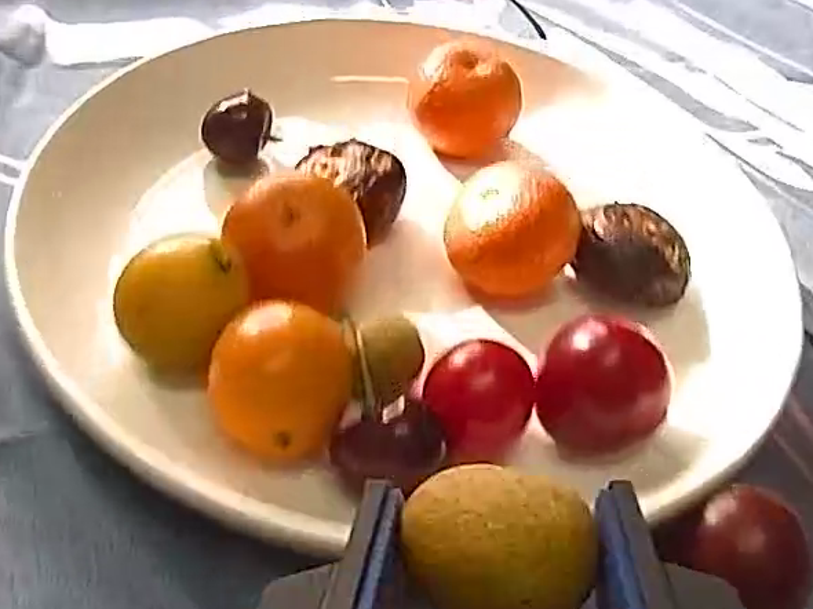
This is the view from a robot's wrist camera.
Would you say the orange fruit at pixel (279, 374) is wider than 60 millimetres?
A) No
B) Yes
A
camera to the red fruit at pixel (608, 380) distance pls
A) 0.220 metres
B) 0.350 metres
A
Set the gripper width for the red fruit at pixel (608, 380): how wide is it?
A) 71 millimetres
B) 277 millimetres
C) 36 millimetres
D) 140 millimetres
C
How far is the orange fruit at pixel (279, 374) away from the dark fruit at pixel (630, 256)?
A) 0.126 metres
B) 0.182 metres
A
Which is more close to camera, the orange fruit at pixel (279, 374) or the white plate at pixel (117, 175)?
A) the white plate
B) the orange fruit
B
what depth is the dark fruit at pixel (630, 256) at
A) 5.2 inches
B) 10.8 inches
B
